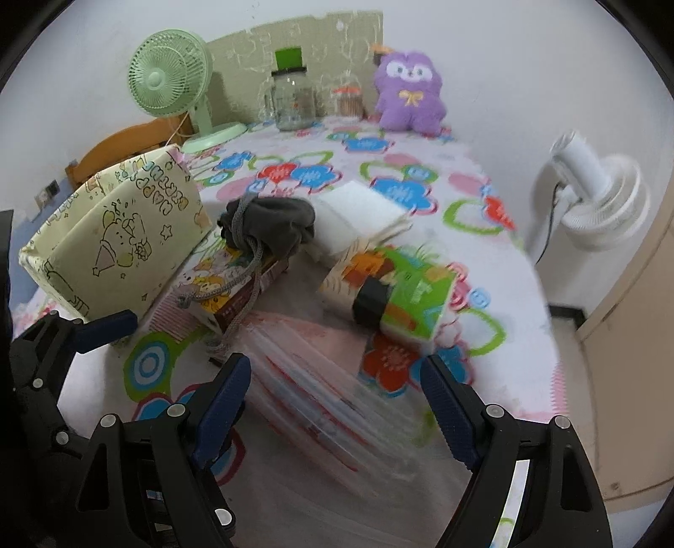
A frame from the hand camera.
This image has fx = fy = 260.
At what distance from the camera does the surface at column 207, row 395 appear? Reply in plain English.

In camera coordinates, the surface at column 207, row 395 has a depth of 7.8 centimeters.

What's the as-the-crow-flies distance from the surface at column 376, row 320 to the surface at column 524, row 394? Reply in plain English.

The actual distance between the surface at column 376, row 320 and the surface at column 524, row 394 is close to 10.5 centimeters.

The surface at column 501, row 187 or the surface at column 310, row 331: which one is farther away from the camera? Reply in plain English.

Seen from the camera, of the surface at column 501, row 187 and the surface at column 310, row 331 the further one is the surface at column 501, row 187.

